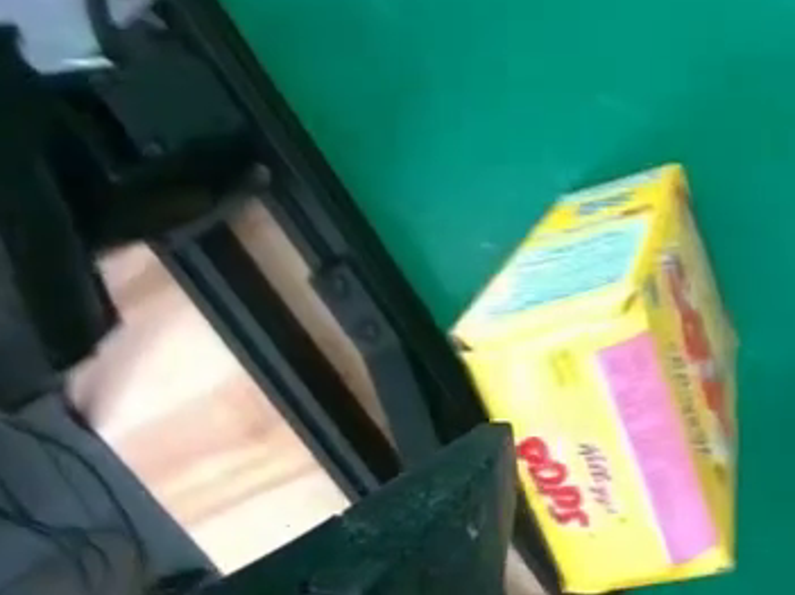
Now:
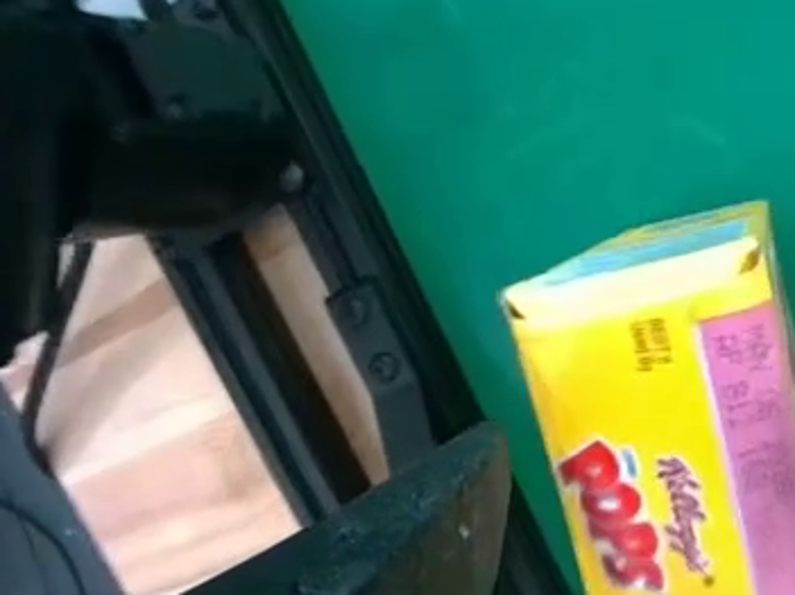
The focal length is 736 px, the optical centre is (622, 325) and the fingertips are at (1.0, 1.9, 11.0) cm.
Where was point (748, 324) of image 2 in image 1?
[631, 349]
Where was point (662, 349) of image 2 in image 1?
[572, 371]
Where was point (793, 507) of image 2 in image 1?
[679, 464]
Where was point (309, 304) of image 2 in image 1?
[293, 274]
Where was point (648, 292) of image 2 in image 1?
[557, 330]
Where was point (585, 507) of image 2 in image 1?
[532, 476]
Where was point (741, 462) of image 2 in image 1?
[637, 441]
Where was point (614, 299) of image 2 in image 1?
[535, 336]
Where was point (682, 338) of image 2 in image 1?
[585, 363]
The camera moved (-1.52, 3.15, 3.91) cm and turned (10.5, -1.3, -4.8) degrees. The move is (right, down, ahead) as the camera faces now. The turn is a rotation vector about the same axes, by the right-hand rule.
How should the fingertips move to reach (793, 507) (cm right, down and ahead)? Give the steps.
In image 1: (679, 464)
Lens distortion: small
With the camera's turn undone = (679, 464) rotated by (-10.5, 1.3, 4.8) degrees = (681, 616)
Parallax in x = 681 - 793 = -112 px
Pixels from centre = 681 - 622 = 59 px
Depth = (focal length * move right - pixels from centre * move ahead) / parallax = (736 * (-1.52) - 59 * 3.91) / (-112) = (-1118.72 - 230.69) / (-112) = -1349.41 / (-112) = 12.0 cm
Right of the camera = (x - centre x) * depth / focal length = (793 - 622) * 12.0 / 736 = 2.8 cm
Down from the camera = (y - centre y) * depth / focal length = (507 - 325) * 12.0 / 736 = 3.0 cm
From the fingertips = (right, down, depth) - fingertips = (2.8, 3.0, 12.0) - (1.0, 1.9, 11.0) = (1.8, 1.1, 1.0) cm
Between the fingers? maybe
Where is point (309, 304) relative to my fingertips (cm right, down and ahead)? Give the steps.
In image 1: (293, 274)
Lens distortion: small
With the camera's turn undone = (293, 274) rotated by (-10.5, 1.3, 4.8) degrees = (312, 382)
Parallax in y = 382 - 304 = 78 px
Pixels from centre = 382 - 325 = 57 px
Depth = (focal length * move down - pixels from centre * move ahead) / parallax = (736 * 3.15 - 57 * 3.91) / 78 = (2318.4 - 222.87) / 78 = 2095.53 / 78 = 26.9 cm
Right of the camera = (x - centre x) * depth / focal length = (309 - 622) * 26.9 / 736 = -11.4 cm
Down from the camera = (y - centre y) * depth / focal length = (304 - 325) * 26.9 / 736 = -0.8 cm
From the fingertips = (right, down, depth) - fingertips = (-11.4, -0.8, 26.9) - (1.0, 1.9, 11.0) = (-12.4, -2.7, 15.9) cm
Between the fingers? no
